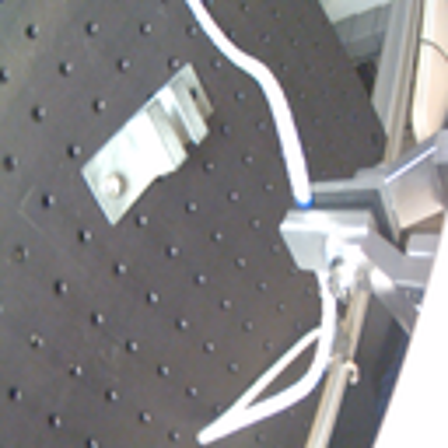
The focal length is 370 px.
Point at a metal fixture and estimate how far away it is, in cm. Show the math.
Pixel: (152, 145)
Edges: (95, 202), (204, 93)
Apparent size = sqrt((204 - 95)**2 + (202 - 93)**2) = 154 px
Real size ~ 8.9 cm
Distance from the camera = focal length * real size / apparent size = 370 * 8.9 / 154 = 21.4 cm
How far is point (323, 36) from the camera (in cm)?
32.4
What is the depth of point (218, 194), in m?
0.245
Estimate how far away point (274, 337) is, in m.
0.275
